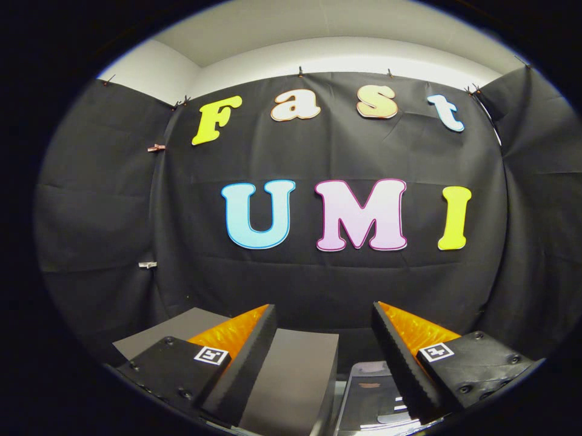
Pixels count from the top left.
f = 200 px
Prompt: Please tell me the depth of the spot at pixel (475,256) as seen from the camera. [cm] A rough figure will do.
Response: About 59 centimetres.

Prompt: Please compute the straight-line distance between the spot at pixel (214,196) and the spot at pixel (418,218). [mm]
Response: About 888 millimetres.

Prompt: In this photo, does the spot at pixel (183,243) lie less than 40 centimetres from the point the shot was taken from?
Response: No.

